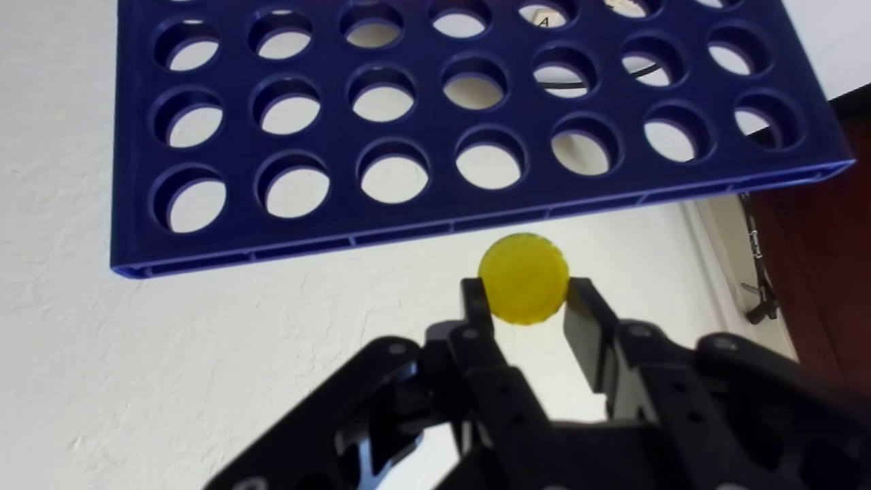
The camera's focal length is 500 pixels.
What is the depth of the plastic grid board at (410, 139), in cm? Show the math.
Actual span ≈ 25.7 cm
Endpoints: (116, 139), (842, 139)
Span in pixels = 842 − 116 = 726 px
Depth = focal length × actual span / span in pixels = 500 × 25.7 / 726 = 17.7 cm
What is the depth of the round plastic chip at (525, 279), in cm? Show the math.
Actual span ≈ 2.9 cm
Endpoints: (510, 235), (540, 320)
Span in pixels = √((540 − 510)² + (320 − 235)²) = 90 px
Depth = focal length × actual span / span in pixels = 500 × 2.9 / 90 = 16.1 cm
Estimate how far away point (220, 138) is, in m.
0.177
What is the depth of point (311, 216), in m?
0.168
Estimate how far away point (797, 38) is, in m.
0.191
